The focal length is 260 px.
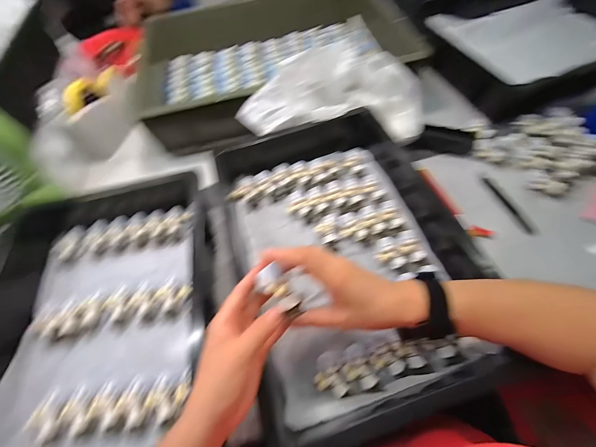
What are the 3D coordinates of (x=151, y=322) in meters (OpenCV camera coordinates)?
(-0.226, 0.152, 0.393)

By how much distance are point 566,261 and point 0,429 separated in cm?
85.5

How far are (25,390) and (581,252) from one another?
2.832 feet

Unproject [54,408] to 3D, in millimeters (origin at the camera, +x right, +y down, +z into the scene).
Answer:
(-326, 248, 342)

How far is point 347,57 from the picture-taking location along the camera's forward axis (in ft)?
1.501

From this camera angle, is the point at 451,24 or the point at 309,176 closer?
the point at 309,176

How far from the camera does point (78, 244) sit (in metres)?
0.464

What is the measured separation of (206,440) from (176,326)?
0.720ft

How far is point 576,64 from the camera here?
0.586 m

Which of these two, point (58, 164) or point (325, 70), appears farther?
point (58, 164)

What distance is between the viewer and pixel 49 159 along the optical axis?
59.5cm

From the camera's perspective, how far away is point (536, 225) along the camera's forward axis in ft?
1.402

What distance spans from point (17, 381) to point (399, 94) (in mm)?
783

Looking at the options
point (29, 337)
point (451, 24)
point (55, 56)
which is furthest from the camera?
point (55, 56)

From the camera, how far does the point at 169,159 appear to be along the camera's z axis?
0.574 meters

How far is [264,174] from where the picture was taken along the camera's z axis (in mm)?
494

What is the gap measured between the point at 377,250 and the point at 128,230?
0.441 m

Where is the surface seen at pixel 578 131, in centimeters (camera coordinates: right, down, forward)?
(50.9, -16.8, 46.4)

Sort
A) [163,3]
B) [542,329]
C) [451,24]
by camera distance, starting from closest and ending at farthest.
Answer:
[542,329] < [451,24] < [163,3]

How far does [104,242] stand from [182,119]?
272mm

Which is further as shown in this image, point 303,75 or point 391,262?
point 303,75

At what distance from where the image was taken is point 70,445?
1.086ft

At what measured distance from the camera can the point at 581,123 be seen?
0.471 meters
